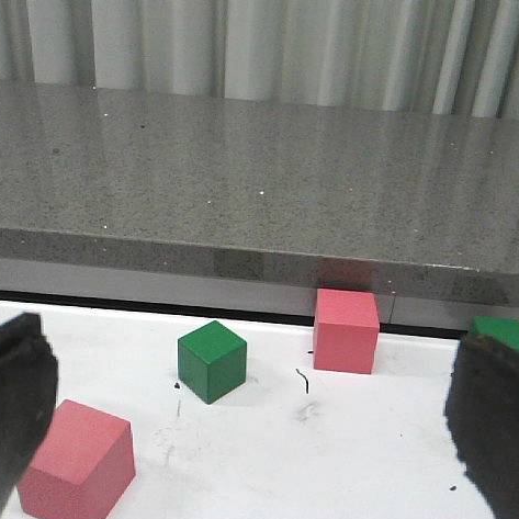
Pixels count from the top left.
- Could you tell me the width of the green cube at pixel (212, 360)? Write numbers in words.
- Seventy-six millimetres
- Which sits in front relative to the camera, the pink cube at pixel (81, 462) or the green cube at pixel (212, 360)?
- The pink cube
